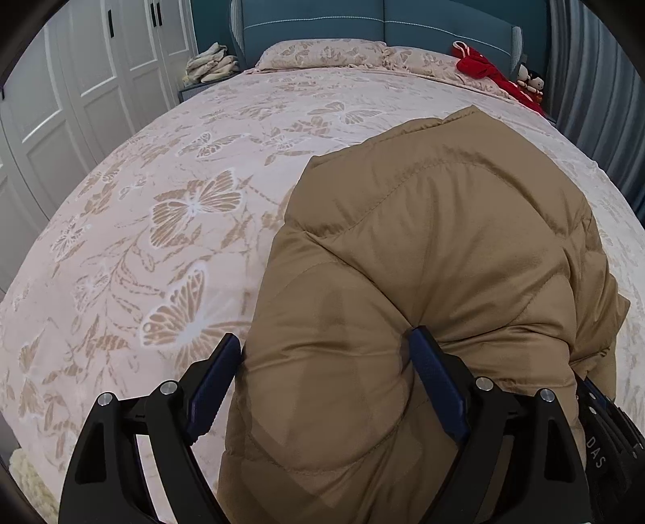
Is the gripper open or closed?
Open
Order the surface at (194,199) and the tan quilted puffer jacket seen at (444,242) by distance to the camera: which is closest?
the tan quilted puffer jacket seen at (444,242)
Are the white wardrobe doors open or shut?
The white wardrobe doors are shut.
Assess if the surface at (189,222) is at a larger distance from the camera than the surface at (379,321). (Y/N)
Y
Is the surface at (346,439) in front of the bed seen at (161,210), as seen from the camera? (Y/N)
Y
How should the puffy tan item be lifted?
Grip a fabric edge gently
